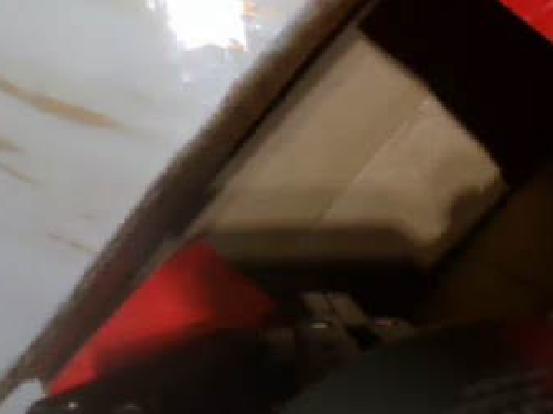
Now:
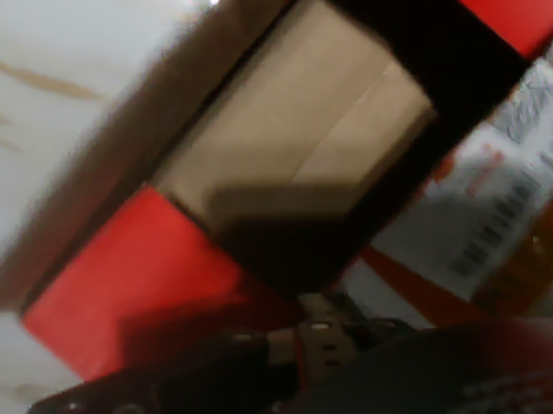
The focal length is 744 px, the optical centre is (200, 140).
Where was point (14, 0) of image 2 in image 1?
[30, 21]
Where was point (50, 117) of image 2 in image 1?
[64, 147]
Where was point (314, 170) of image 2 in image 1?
[347, 210]
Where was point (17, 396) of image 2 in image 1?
out of view
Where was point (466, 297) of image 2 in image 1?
hidden
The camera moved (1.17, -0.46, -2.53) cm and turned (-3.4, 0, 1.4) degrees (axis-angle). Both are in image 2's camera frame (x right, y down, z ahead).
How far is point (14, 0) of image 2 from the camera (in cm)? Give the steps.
Match in image 1: (30, 21)
Lens distortion: small
With the camera's turn undone = (30, 21) rotated by (3.4, 0, -1.4) degrees = (25, -21)
Shift in y = -21 − 0 = -21 px
Pixels from centre = -21 − 140 = -161 px
Depth = (focal length × move down − pixels from centre × move ahead) ÷ shift = (744 × (-0.46) − (-161) × (-2.53)) ÷ (-21) = (-342.24 − 407.33) ÷ (-21) = -749.57 ÷ (-21) = 35.7 cm
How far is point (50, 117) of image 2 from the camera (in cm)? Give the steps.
Match in image 1: (64, 147)
Lens distortion: small
With the camera's turn undone = (64, 147) rotated by (3.4, 0, -1.4) degrees = (64, 106)
Shift in x = 64 − 50 = 14 px
Pixels from centre = 64 − 200 = -136 px
Depth = (focal length × move right − pixels from centre × move ahead) ÷ shift = (744 × 1.17 − (-136) × (-2.53)) ÷ 14 = (870.48 − 344.08) ÷ 14 = 526.4 ÷ 14 = 37.6 cm
